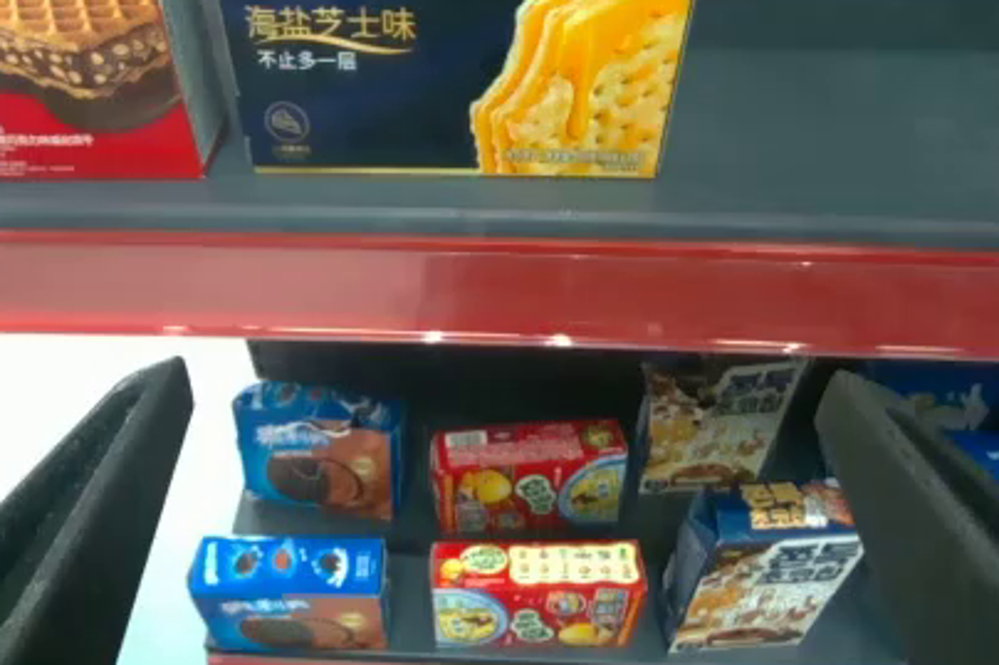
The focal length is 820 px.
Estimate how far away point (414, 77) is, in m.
0.275
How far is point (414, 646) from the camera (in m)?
0.581
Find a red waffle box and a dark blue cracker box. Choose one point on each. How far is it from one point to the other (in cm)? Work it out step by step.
Red waffle box: pixel (63, 70), depth ≈ 28.0 cm
Dark blue cracker box: pixel (288, 592), depth ≈ 54.3 cm
Offset in the image plane ≈ 23.2 cm
Depth offset = 54.3 - 28.0 = 26.3 cm
Total distance = sqrt(offset in the image plane^2 + depth offset^2) = sqrt(23.2^2 + 26.3^2) = 35.1 cm
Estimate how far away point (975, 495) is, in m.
0.100
